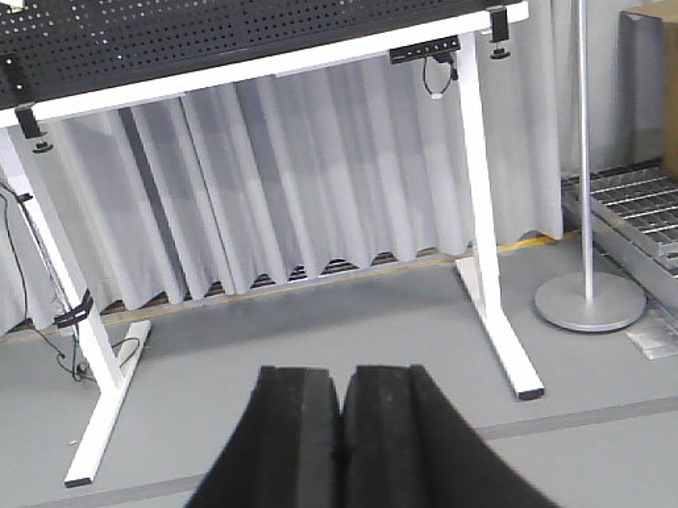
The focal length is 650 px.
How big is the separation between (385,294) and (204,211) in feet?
2.027

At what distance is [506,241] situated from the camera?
212.6cm

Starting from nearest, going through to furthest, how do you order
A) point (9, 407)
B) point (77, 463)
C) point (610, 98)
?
point (77, 463), point (9, 407), point (610, 98)

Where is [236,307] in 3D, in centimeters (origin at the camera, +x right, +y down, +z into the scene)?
(-33.7, 17.5, 212.7)

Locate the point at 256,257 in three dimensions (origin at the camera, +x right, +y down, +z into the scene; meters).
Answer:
(-0.276, 0.011, 2.151)

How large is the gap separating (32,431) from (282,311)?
75.7 cm

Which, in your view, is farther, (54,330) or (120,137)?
(54,330)

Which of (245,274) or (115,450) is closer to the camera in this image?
(115,450)

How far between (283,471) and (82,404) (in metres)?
1.887

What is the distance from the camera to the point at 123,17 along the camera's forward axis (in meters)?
1.147

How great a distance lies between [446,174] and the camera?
2.001m

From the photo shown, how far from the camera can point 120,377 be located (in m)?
1.814

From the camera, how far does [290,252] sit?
2.145 m

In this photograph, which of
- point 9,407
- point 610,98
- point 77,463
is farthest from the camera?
point 610,98

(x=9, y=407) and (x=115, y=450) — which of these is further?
(x=9, y=407)

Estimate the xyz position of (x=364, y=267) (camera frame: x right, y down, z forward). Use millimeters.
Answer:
(81, 46, 2138)

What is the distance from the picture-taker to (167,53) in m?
1.177

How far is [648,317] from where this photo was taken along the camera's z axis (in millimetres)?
1659

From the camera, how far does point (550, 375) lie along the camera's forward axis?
1.543 meters

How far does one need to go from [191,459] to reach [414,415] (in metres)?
1.532

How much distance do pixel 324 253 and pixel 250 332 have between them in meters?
0.370

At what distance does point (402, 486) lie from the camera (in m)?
0.087

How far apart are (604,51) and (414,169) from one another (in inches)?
27.43
